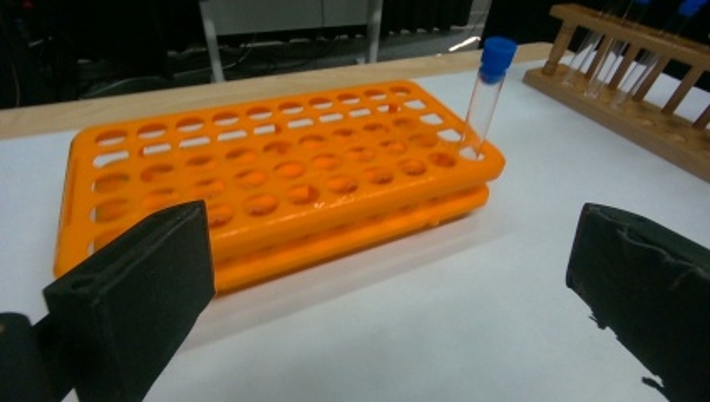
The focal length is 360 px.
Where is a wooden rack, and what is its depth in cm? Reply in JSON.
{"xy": [673, 138], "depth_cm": 33.8}
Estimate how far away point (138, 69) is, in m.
1.505
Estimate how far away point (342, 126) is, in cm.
24.4
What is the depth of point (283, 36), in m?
2.059
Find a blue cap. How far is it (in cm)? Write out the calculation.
Position in the image: (499, 46)
Opposite edges: (493, 82), (502, 37)
Apparent size = √((502 - 493)² + (82 - 37)²) = 46 px
Real size ≈ 2.3 cm
Depth = focal length · real size / apparent size = 360 · 2.3 / 46 = 18.0 cm
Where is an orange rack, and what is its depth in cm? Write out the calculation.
Position in the image: (324, 171)
Opposite edges: (61, 225), (501, 155)
Apparent size = √((501 - 61)² + (225 - 155)²) = 446 px
Real size ≈ 24.2 cm
Depth = focal length · real size / apparent size = 360 · 24.2 / 446 = 19.5 cm
